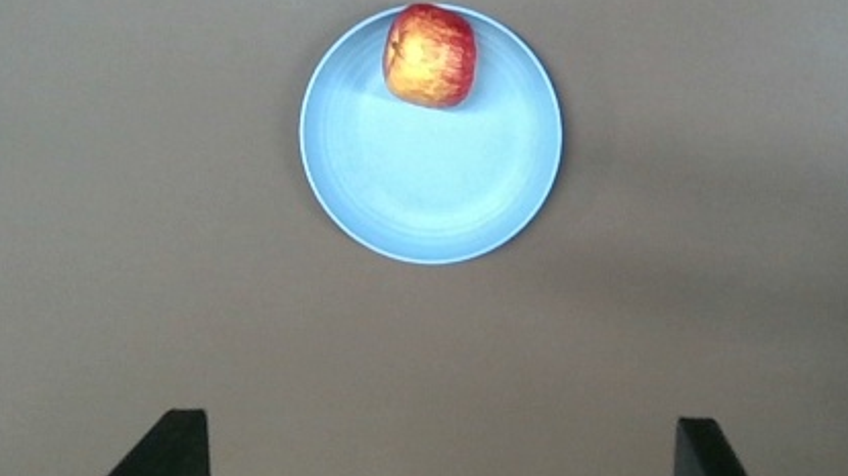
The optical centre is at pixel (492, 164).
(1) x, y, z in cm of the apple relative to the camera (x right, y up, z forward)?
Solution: -4.4, 7.5, 56.0
